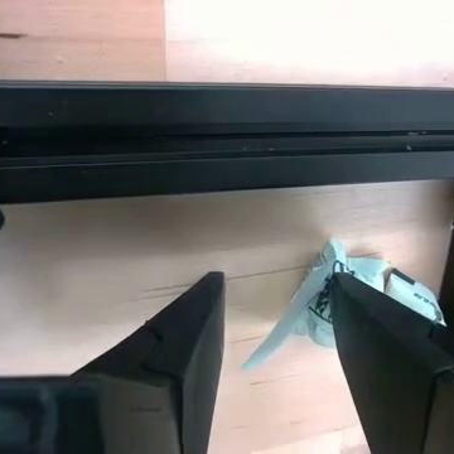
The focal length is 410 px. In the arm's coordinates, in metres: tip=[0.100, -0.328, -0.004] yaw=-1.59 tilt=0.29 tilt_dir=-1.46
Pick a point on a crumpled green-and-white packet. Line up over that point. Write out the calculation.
Crumpled green-and-white packet: pixel (310, 323)
Going straight down, the gripper lands at: (277, 284)
Offset right in the image ≈ 0.010 m
Offset up in the image ≈ -0.014 m
Image right, in the arm's axes = (cos(yaw), sin(yaw)) = (cos(-1.59), sin(-1.59)) = (-0.019, -1.000)
Image up, in the arm's axes = (-sin(yaw), cos(yaw)) = (1.000, -0.019)
Move = offset right × image right + offset up × image up = 0.010 × (-0.019, -1.000) + (-0.014) × (1.000, -0.019) = (-0.014, -0.010) m
New position = tip + move = (0.100, -0.328) + (-0.014, -0.010) = (0.086, -0.338) m
Length of the move = √((-0.014)² + (-0.010)²) = 0.017 m
Lined up before the move (within 0.02 m)? 0.017 < 0.02, so yes
